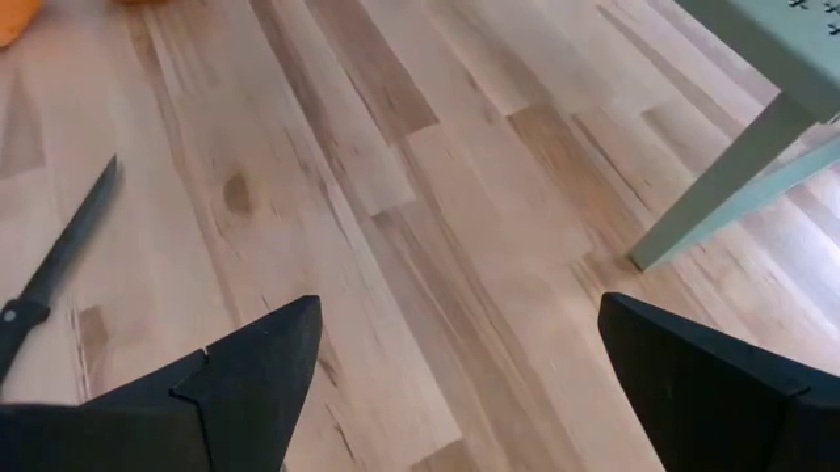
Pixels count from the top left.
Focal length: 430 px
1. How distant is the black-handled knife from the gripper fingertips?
approximately 28.7 cm
